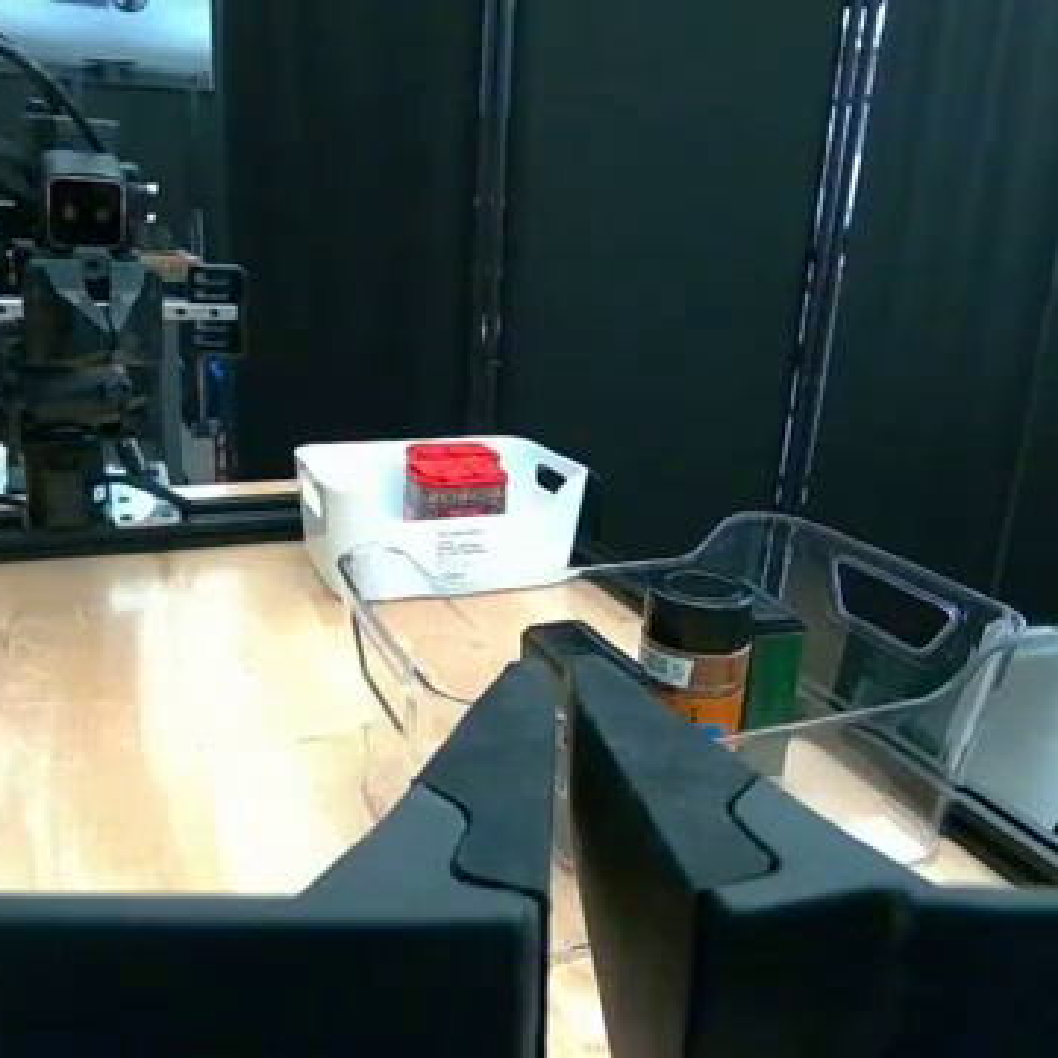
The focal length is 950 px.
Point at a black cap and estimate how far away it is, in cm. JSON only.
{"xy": [700, 601], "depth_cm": 38.0}
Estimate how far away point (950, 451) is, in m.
1.792
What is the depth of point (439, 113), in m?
1.398
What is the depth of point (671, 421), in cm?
157.6
